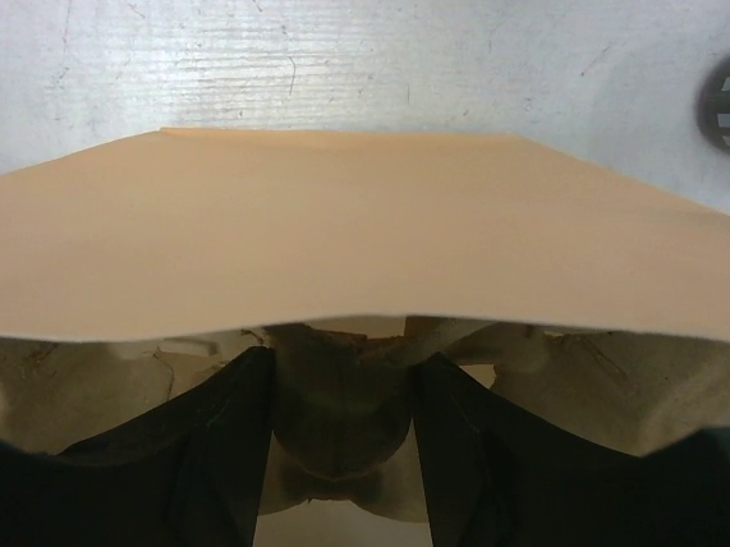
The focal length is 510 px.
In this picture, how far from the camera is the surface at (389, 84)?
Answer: 0.294m
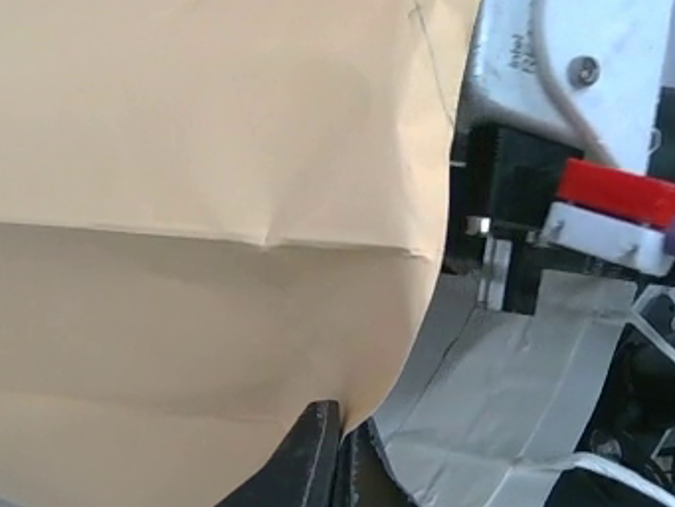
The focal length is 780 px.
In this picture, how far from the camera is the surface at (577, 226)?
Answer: 0.132m
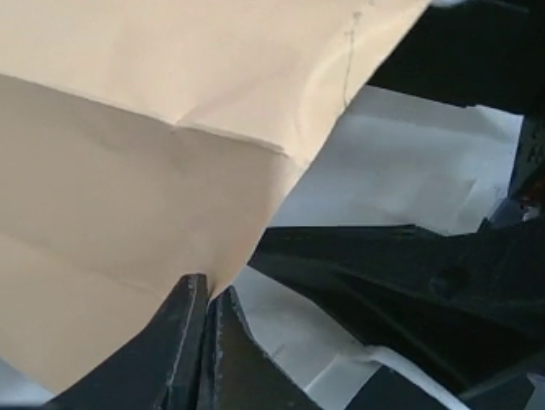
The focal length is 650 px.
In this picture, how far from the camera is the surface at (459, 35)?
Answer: 0.219m
